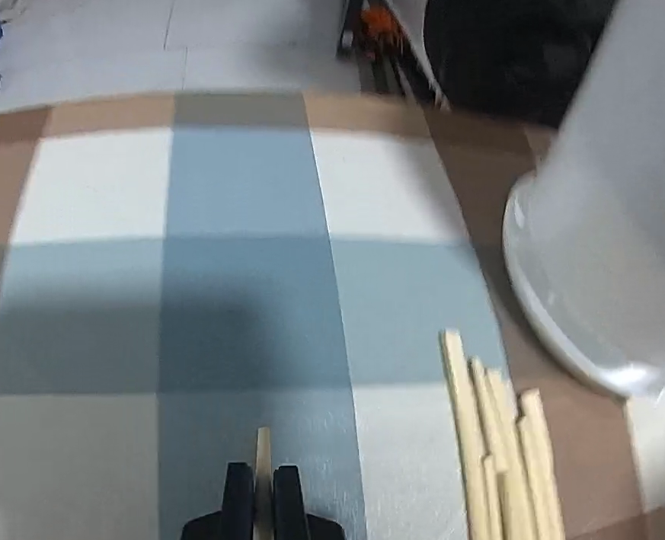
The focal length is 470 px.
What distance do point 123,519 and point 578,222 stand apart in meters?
0.176

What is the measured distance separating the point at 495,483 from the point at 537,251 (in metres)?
0.087

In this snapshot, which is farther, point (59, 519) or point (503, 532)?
point (503, 532)

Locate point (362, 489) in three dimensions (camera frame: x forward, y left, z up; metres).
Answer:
(0.136, -0.011, -0.068)

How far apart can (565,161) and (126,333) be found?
0.549 feet

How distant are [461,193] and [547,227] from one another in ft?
0.195

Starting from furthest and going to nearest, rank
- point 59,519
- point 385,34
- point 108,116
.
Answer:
point 385,34 → point 108,116 → point 59,519

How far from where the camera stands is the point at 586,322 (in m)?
0.156

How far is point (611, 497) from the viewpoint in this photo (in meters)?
0.151

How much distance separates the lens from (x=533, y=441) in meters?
0.155

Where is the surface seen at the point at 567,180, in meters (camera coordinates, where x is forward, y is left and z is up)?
(0.153, -0.085, 0.035)

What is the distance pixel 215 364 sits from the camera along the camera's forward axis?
0.148m

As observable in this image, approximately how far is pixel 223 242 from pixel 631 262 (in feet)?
0.473

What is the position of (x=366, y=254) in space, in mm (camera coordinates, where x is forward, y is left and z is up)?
(186, -13, 6)

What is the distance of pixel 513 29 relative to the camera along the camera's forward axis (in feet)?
1.216

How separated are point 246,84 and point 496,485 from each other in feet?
2.944

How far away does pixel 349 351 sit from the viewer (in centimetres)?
16.1

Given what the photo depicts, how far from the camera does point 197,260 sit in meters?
0.168

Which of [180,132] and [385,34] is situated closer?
[180,132]

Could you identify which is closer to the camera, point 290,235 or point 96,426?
point 96,426

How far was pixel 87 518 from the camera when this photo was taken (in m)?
0.111

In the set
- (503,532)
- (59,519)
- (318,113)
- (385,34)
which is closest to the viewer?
(59,519)

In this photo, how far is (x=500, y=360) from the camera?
174 millimetres
